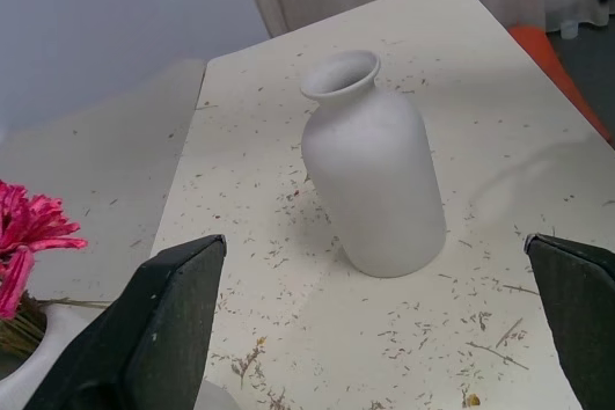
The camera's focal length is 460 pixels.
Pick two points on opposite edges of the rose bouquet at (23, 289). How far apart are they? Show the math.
Real size ≈ 6.1 cm
Opposite edges: (23, 187), (23, 357)
Size in the image = 357 - 187 = 170 px
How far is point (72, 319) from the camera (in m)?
0.172
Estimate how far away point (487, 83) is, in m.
0.438
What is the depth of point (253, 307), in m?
0.333
